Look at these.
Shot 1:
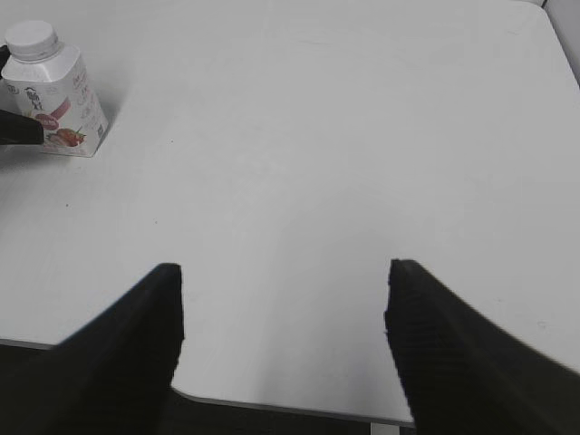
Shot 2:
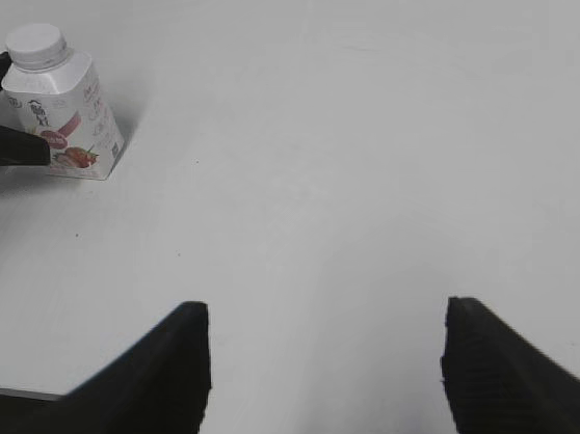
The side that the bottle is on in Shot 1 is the left.
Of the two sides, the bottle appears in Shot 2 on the left.
